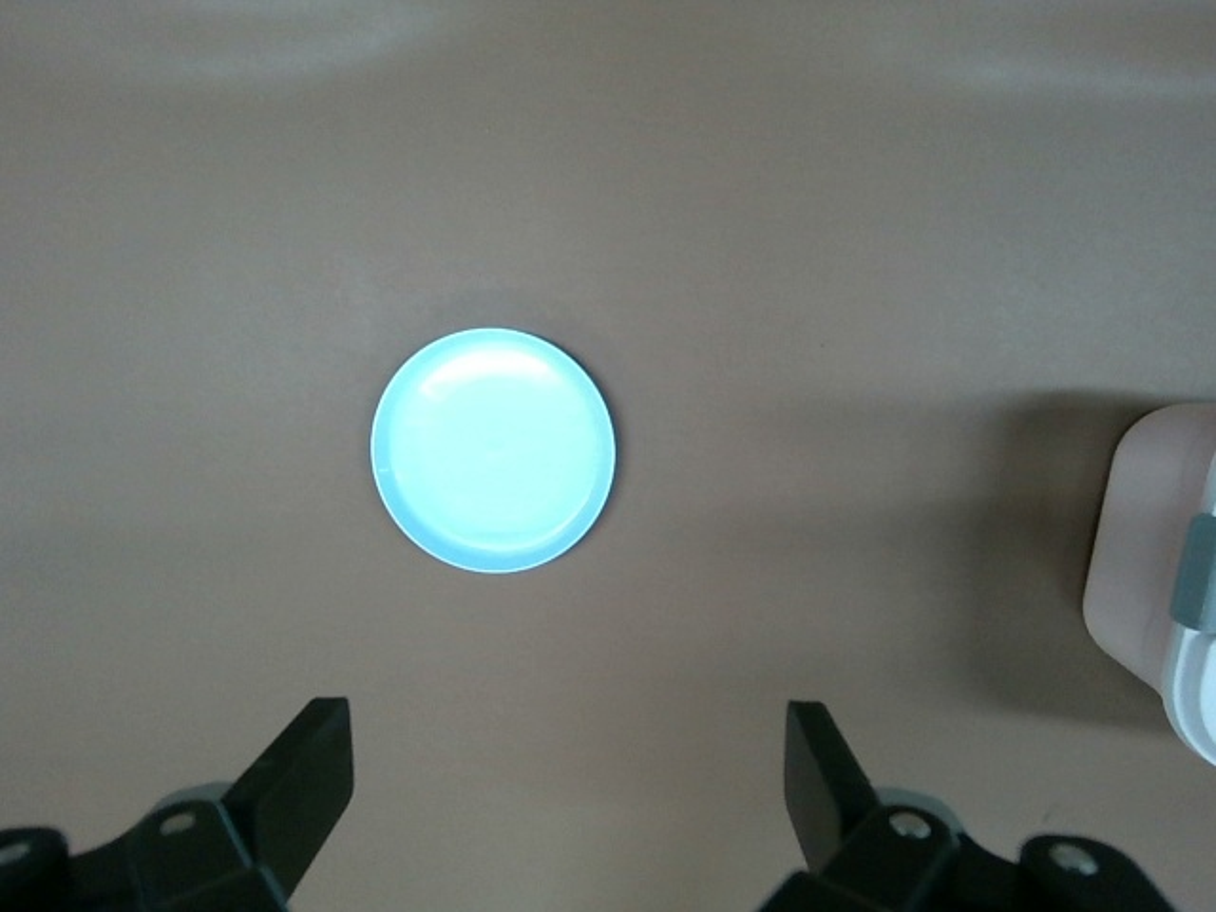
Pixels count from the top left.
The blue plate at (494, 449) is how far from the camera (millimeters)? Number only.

570

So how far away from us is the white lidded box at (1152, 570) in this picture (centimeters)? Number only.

46.2

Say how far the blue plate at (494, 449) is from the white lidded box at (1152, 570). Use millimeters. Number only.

453

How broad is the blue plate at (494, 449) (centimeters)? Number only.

18.8

